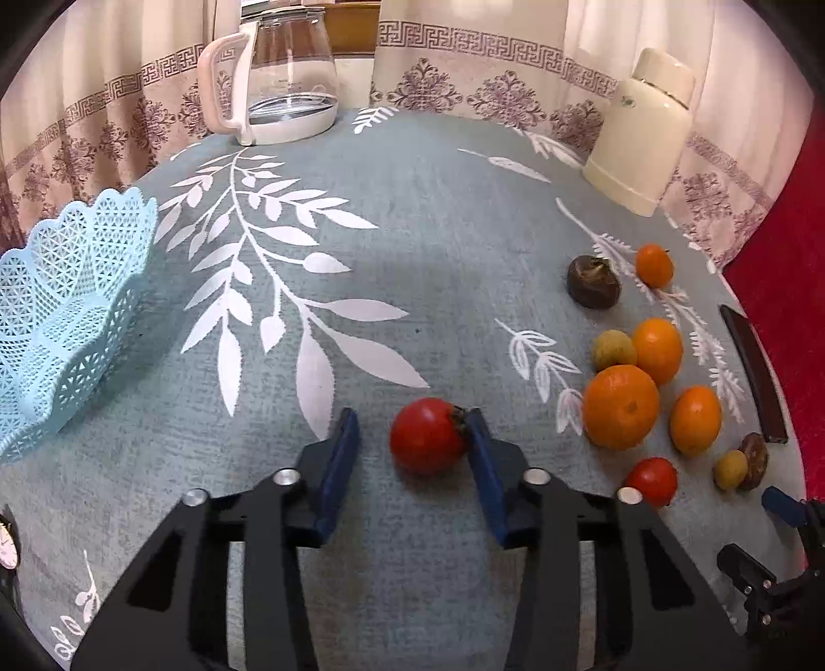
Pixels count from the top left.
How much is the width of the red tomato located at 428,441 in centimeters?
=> 2.6 centimeters
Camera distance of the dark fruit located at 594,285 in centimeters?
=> 17.5 centimeters
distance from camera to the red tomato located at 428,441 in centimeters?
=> 10.5 centimeters
